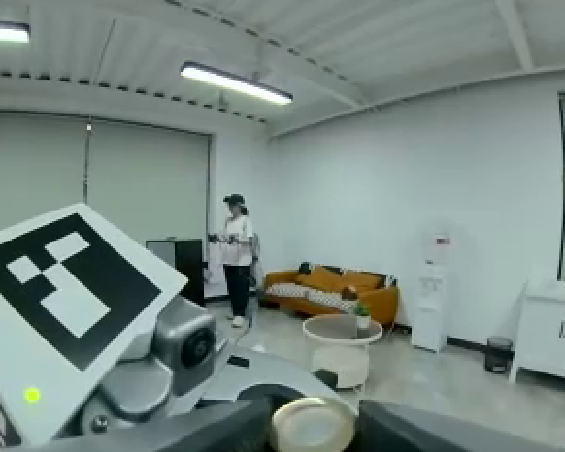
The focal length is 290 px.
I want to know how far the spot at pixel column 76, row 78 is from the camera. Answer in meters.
~3.130 meters
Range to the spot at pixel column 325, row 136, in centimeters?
~430.3 centimeters
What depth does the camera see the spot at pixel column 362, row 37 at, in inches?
~98.2 inches
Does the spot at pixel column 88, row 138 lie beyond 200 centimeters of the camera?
Yes
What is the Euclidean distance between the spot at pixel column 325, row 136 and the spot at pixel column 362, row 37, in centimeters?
~186.6 centimeters
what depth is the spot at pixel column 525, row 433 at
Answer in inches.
~47.6 inches
